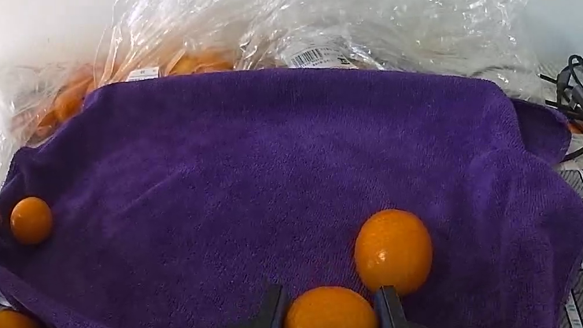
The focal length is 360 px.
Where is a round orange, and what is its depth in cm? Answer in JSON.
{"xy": [393, 251], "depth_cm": 13.0}
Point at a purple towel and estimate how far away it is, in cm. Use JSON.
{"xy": [197, 191], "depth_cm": 20.1}
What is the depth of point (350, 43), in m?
0.247
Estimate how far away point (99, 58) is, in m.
0.314
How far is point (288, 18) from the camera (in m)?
0.278
